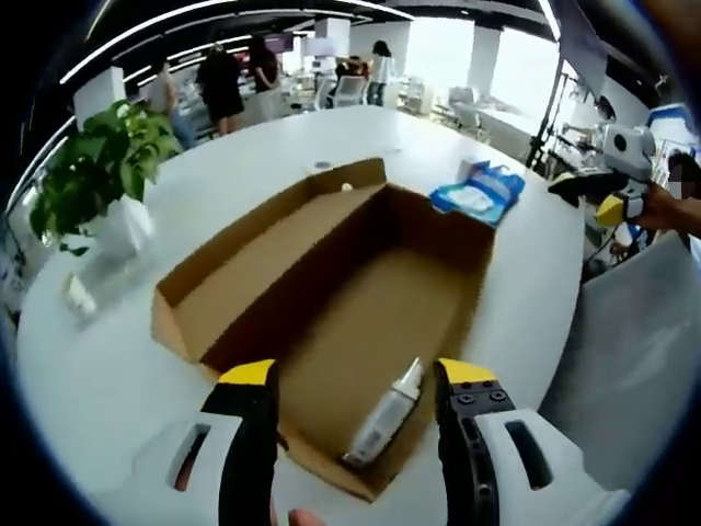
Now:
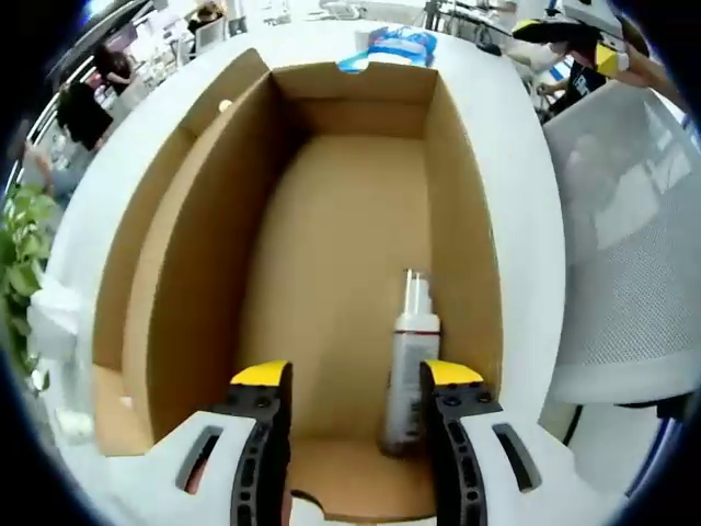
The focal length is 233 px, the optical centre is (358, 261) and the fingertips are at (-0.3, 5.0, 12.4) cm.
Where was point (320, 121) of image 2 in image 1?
[408, 234]
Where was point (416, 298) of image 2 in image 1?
[413, 374]
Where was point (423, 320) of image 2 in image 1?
[410, 389]
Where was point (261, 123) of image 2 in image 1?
[368, 220]
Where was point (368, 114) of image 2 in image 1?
[439, 244]
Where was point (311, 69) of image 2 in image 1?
[413, 196]
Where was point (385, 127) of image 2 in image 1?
[447, 257]
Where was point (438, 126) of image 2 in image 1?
[478, 272]
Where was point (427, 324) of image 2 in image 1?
[411, 393]
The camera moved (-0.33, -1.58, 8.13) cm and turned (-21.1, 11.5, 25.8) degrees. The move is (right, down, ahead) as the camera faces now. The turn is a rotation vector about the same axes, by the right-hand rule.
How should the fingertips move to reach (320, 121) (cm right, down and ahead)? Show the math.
In image 1: (408, 234)
Lens distortion: too large to triangulate
Depth ≈ 20.3 cm
Right of the camera ≈ -3.9 cm
Down from the camera ≈ -14.3 cm
Offset = (right, down, depth) − fingertips = (-3.9, -14.3, 20.3) − (-0.3, 5.0, 12.4) = (-3.6, -19.3, 7.9) cm
Is that point where the fingertips would close? no
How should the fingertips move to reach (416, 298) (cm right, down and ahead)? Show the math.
In image 1: (413, 374)
Lens distortion: too large to triangulate
Depth ≈ 14.9 cm
Right of the camera = (x − centre x) × depth / focal length = (416 − 358) × 14.9 / 233 = 3.7 cm
Down from the camera = (y − centre y) × depth / focal length = (298 − 261) × 14.9 / 233 = 2.4 cm
Offset = (right, down, depth) − fingertips = (3.7, 2.4, 14.9) − (-0.3, 5.0, 12.4) = (4.0, -2.6, 2.5) cm
Is that point where the fingertips would close? no
